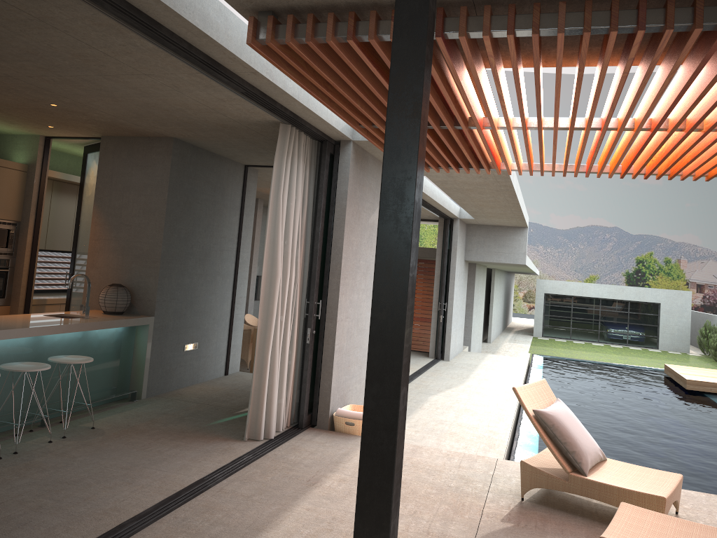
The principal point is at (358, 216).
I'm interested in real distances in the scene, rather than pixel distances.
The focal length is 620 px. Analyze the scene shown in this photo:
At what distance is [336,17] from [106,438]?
4.18 metres

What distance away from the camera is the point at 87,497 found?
404 centimetres

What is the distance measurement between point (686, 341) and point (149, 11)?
30.1 m

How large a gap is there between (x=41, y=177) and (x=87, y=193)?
0.56 meters

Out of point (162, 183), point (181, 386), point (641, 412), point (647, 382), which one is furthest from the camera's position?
point (647, 382)

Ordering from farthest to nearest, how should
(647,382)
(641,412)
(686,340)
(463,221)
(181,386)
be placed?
(686,340) → (463,221) → (647,382) → (641,412) → (181,386)

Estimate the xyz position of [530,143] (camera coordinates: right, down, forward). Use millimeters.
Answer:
(1521, -652, 5474)

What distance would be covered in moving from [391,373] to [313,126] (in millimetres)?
4156

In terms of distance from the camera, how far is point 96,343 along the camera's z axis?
20.7 feet

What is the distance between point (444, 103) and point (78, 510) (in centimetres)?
358

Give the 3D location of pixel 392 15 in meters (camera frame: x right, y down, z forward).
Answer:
(0.17, -0.99, 3.03)

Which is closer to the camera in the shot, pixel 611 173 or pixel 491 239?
pixel 611 173

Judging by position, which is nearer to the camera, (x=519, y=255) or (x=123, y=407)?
(x=123, y=407)

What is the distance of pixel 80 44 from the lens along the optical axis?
13.4ft

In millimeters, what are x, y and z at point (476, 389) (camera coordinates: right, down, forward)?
(2071, 3019, 10860)

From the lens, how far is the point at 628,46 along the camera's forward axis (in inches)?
120

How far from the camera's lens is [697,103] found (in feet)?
12.0

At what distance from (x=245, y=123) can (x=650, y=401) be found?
9.06 meters

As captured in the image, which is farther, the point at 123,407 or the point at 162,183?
the point at 162,183

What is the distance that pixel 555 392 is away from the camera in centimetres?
1120

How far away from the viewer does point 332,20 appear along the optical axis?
3.12m

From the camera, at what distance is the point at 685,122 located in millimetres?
4377

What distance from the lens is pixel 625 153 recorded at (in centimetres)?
513
